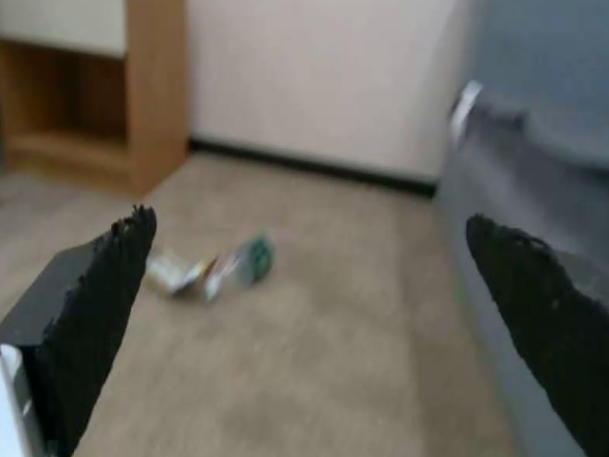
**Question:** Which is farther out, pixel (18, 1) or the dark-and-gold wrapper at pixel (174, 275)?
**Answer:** Pixel (18, 1)

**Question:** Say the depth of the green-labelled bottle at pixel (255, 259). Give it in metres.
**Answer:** Roughly 0.739 metres

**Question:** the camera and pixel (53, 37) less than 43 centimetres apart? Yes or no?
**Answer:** No

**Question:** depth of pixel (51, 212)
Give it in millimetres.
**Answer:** Roughly 859 millimetres

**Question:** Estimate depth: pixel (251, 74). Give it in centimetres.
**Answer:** Roughly 122.8 centimetres

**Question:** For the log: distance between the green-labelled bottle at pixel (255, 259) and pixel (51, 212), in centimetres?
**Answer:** Roughly 52.4 centimetres

